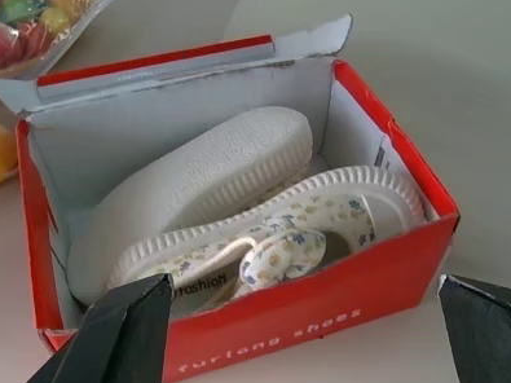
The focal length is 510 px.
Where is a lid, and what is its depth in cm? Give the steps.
Location: (25, 97)
Endpoints: (1, 98), (347, 35)
Size in the image = sqrt((347 - 1)^2 + (98 - 35)^2) = 352 px
Actual size ≈ 18.9 cm
Depth = focal length * actual size / size in the image = 510 * 18.9 / 352 = 27.4 cm
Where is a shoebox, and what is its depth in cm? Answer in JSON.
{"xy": [97, 123], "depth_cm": 27.0}
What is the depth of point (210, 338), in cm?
22.3
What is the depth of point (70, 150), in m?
0.275
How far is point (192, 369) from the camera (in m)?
0.242
